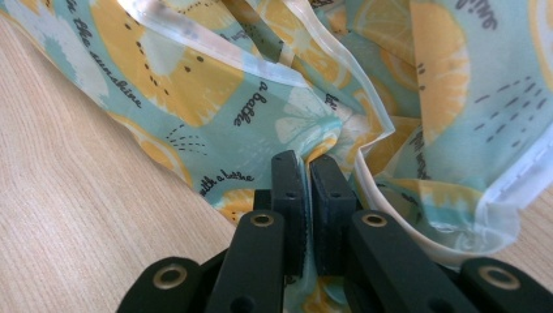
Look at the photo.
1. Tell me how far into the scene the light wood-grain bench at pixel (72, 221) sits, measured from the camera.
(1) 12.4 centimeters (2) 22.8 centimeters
1
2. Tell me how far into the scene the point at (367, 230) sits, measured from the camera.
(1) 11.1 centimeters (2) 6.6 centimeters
2
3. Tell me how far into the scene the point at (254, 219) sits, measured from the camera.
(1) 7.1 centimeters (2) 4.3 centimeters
1
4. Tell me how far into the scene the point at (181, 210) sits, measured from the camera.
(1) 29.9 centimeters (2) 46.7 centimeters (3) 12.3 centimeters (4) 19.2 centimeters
3
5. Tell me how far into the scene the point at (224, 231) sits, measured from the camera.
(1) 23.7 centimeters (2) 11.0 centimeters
2
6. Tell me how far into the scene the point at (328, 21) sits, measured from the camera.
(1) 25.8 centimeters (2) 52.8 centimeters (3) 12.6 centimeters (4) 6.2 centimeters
3
